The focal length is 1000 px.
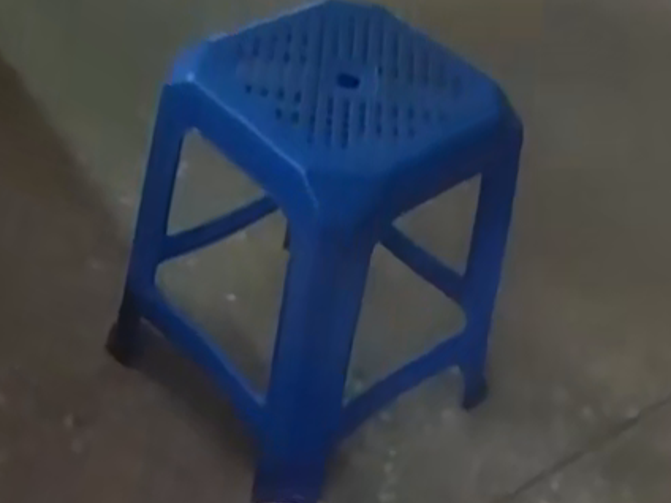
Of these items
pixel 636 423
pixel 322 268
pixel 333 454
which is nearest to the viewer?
pixel 322 268

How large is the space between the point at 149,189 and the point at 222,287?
26.4 cm

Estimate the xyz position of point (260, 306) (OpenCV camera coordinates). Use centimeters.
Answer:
(-10.6, 7.7, 140.6)

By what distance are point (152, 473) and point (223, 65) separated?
446 mm

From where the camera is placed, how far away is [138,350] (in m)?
1.183

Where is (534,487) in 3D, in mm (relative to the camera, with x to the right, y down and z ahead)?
(224, 267, 1132)

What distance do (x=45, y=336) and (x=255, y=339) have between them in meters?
0.295

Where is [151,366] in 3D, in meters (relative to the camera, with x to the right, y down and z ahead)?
(-0.220, 0.137, 1.184)

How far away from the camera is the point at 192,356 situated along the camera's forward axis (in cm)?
111.6

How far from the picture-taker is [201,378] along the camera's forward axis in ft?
3.732

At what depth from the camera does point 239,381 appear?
105.2cm

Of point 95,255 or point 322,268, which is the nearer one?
point 322,268

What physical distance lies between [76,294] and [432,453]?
0.534m

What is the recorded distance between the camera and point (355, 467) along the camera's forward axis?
1.117 m

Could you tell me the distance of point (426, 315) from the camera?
1.329 metres

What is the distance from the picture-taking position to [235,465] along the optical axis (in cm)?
108.3

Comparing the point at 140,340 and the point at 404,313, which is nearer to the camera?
the point at 140,340

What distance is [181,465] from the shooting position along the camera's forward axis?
3.584ft

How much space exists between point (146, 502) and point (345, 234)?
36.7cm

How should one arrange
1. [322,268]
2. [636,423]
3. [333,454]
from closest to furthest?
[322,268] < [333,454] < [636,423]

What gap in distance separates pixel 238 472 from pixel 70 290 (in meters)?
0.435

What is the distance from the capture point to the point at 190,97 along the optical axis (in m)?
0.999
